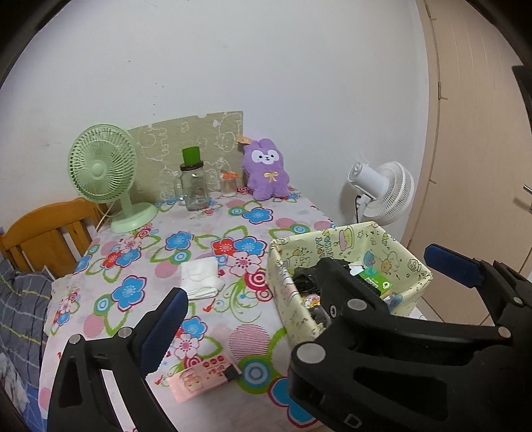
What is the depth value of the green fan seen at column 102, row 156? 344 millimeters
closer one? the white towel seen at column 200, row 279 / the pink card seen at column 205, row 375 the pink card
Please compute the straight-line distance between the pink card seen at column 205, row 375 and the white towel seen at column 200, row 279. 161 millimeters
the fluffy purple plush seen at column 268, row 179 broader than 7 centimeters yep
